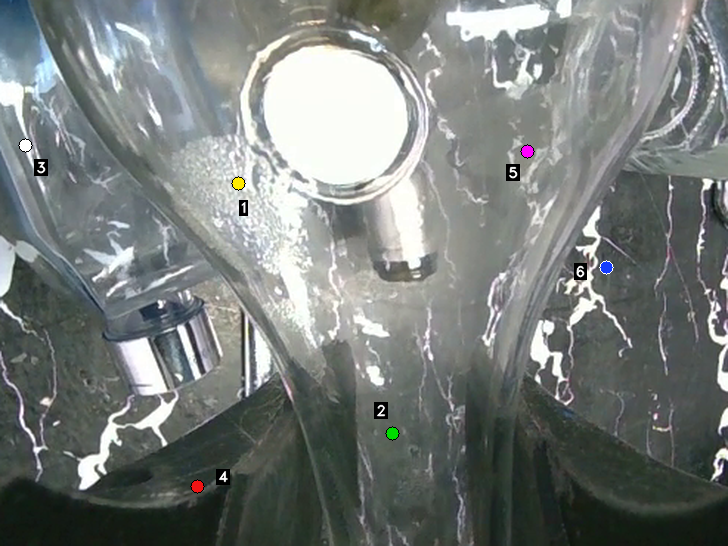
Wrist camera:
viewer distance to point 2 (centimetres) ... 9.8
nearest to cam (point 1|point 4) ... point 4
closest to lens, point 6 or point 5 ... point 5
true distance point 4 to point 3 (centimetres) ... 13.0
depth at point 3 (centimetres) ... 16.8
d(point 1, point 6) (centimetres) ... 29.1
